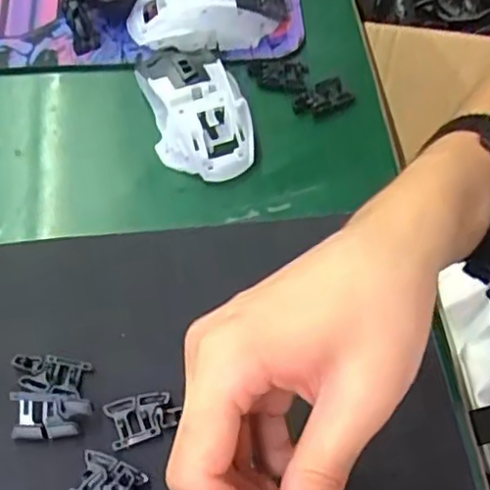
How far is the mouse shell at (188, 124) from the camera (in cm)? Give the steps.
Edge pixels: (181, 52), (216, 183)
Real size ≈ 9.2 cm
Size in the image = √((216 - 181)² + (183 - 52)²) = 136 px
Focal length ≈ 640 px
Depth = focal length × real size / size in the image = 640 × 9.2 / 136 = 43.3 cm
